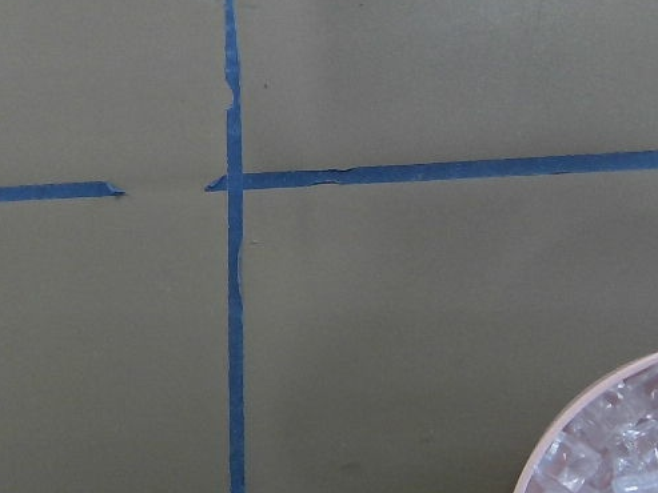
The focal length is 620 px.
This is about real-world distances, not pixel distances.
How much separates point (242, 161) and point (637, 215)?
23.1 cm

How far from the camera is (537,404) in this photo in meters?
0.338

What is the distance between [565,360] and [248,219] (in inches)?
7.97

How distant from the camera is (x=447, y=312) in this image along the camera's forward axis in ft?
1.154

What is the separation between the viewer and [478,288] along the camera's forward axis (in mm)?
348

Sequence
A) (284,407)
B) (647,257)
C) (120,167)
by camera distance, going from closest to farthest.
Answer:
(647,257) < (284,407) < (120,167)

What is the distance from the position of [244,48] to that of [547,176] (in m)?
0.198

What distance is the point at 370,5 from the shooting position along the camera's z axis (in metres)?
0.368

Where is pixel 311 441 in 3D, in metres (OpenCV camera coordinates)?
(-0.010, 0.117, 0.368)

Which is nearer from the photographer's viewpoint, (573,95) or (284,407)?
(573,95)

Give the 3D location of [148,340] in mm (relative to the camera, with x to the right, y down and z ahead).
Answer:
(-113, 59, 395)

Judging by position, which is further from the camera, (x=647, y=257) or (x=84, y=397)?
(x=84, y=397)

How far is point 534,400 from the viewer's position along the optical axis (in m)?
0.338

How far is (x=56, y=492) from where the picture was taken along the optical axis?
1.333ft

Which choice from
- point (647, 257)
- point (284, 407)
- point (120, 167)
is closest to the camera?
point (647, 257)

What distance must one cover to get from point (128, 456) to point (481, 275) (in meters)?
0.248

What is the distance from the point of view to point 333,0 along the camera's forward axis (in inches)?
14.69

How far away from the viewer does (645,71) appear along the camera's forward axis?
0.331 m

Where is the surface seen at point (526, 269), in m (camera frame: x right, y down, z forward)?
(0.111, 0.013, 0.342)

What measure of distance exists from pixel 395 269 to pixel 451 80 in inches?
4.50

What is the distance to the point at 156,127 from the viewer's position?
15.66 inches

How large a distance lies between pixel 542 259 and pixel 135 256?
249mm
